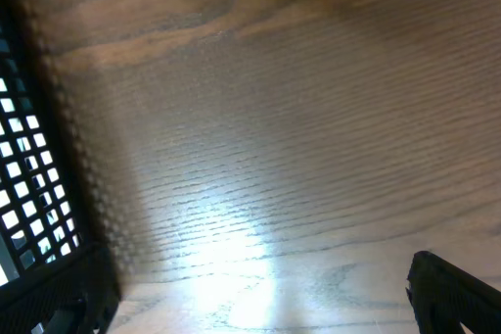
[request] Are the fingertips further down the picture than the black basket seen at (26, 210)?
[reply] Yes.
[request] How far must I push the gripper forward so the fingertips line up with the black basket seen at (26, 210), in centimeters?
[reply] Roughly 8.1 cm.
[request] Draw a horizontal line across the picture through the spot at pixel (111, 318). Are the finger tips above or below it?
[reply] Above.
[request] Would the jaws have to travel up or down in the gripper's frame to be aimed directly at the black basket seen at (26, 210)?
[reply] Down.
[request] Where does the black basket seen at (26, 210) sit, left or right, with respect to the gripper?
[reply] Left.
